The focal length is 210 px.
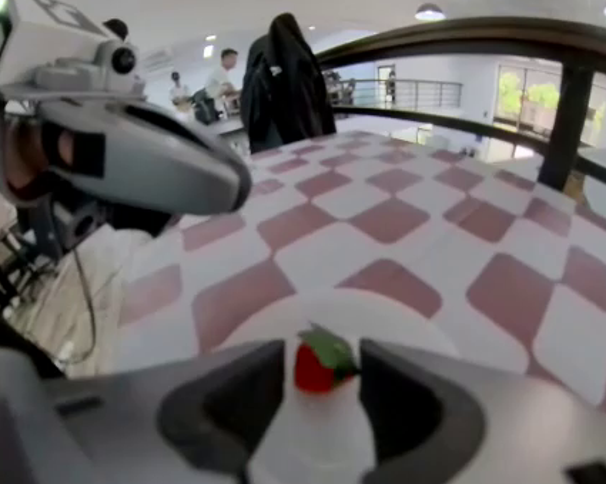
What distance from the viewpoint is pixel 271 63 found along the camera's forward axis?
1.687 ft

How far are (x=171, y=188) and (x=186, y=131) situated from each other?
0.041 m

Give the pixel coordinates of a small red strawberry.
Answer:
[315,362]

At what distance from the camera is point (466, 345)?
10.9 cm

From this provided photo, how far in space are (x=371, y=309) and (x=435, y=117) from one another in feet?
1.851

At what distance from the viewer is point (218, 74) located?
2312mm

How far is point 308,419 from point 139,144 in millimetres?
151

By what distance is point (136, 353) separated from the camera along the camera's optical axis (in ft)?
0.459

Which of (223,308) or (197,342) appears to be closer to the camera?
(197,342)

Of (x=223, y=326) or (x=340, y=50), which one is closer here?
(x=223, y=326)

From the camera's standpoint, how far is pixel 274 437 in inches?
3.64

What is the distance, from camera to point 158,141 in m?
0.070

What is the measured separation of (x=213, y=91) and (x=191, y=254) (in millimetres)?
2956

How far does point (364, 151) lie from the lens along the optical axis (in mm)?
426

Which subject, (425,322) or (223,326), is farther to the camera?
(223,326)

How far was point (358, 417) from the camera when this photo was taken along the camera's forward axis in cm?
9.3

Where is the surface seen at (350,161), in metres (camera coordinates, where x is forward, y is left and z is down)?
(0.387, -0.089, -0.154)

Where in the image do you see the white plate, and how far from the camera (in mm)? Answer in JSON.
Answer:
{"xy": [404, 326], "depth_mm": 123}

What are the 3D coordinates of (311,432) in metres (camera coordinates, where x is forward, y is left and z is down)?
(0.093, -0.003, 0.102)
